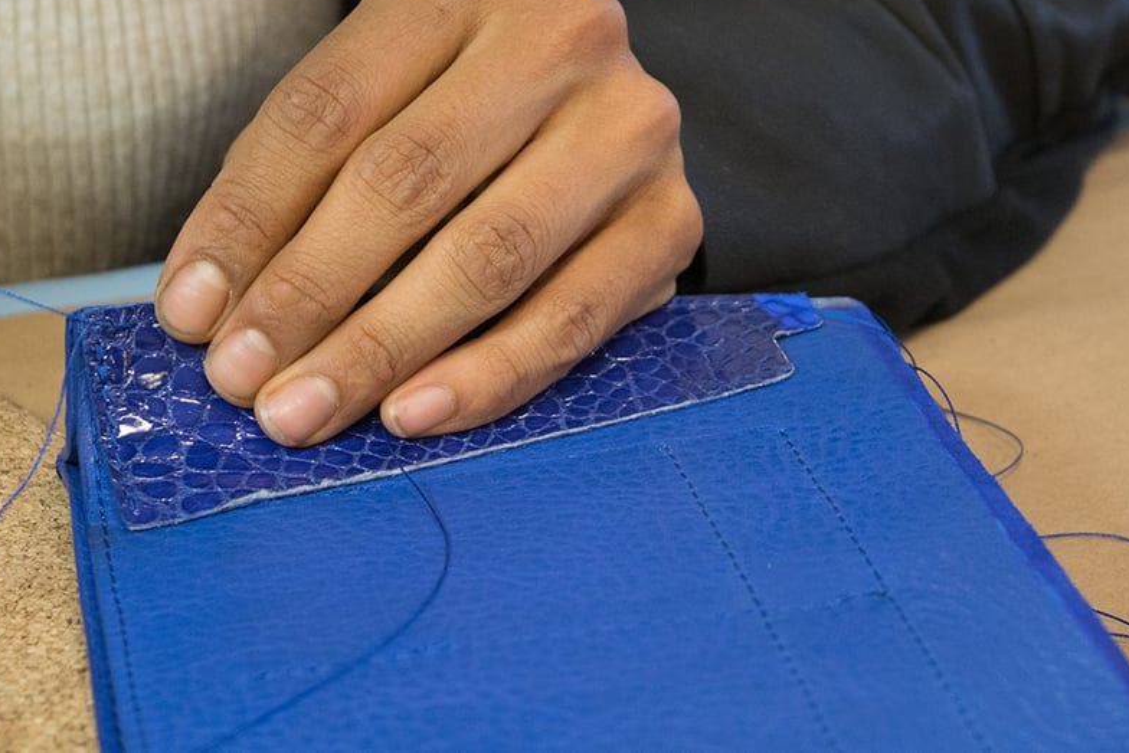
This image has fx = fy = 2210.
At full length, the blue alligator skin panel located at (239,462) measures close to 0.160 meters.
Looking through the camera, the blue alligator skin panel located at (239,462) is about 0.473 meters away.
